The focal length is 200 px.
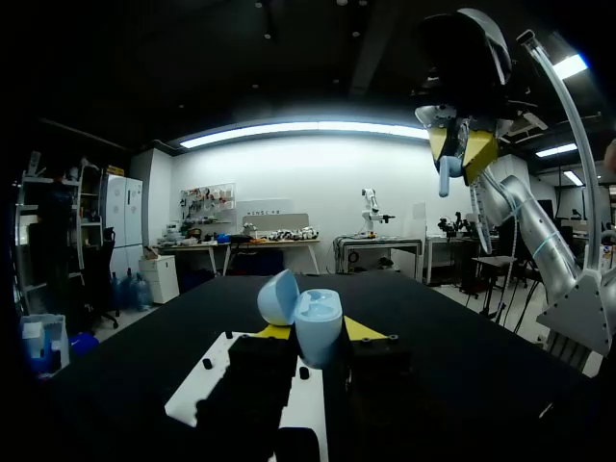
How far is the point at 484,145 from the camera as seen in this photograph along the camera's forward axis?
3.52 inches

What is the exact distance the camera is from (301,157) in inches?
123.62

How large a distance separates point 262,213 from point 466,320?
3.140m

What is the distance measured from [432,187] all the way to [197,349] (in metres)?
3.814

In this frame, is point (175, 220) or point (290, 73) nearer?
point (290, 73)

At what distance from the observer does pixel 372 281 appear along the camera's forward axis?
24.09 inches

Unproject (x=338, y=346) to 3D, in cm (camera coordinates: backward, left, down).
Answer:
(-8.9, -0.8, 5.0)

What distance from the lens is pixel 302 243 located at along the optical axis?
2640mm

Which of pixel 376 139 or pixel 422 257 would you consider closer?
pixel 422 257

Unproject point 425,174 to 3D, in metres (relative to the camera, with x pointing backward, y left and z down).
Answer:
(-3.155, -1.853, -1.213)

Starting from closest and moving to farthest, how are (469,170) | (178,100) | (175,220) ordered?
(469,170), (178,100), (175,220)

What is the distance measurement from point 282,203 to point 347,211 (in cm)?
103.7

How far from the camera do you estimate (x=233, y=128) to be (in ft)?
8.176

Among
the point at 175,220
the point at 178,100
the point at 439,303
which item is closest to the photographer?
the point at 439,303

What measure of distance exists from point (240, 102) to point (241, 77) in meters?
0.482

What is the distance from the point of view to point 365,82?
2.126m

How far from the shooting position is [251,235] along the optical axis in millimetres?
2994

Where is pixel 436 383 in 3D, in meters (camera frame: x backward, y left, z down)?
(-0.160, -0.128, 0.158)

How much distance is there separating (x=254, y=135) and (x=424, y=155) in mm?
3079

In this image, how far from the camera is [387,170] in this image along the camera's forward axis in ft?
10.365

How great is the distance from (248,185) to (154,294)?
88.27 inches

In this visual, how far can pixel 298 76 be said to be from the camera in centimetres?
228.3

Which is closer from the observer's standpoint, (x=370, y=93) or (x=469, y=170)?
(x=469, y=170)
